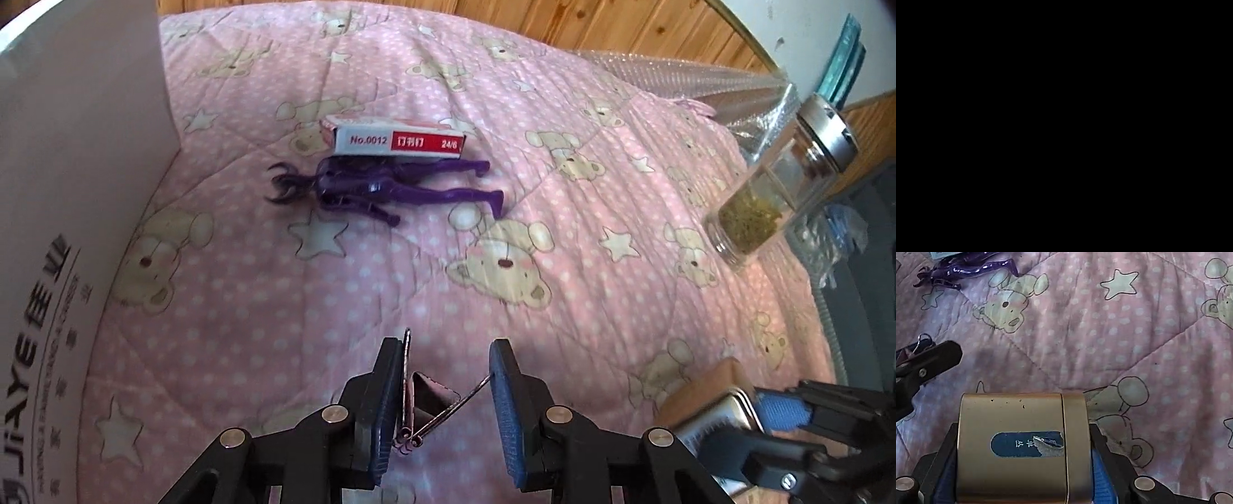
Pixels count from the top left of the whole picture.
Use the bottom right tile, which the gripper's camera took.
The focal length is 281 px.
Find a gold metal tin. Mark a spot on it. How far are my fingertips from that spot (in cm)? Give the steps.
Where the fingertips would meet: pixel (1026, 434), depth ≈ 12.9 cm
Gold metal tin: pixel (1021, 450), depth ≈ 9.9 cm
Ahead = object depth - fingertip depth = 9.9 - 12.9 = -3.0 cm
Right of the fingertips ≈ -0.2 cm
Down from the fingertips ≈ -0.2 cm
Straight-line distance = √(ahead² + right² + down²) = √((-3.0)² + (-0.2)² + (-0.2)²) = 3.0 cm
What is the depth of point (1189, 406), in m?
0.13
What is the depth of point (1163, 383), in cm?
14.3
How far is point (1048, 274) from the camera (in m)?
0.21
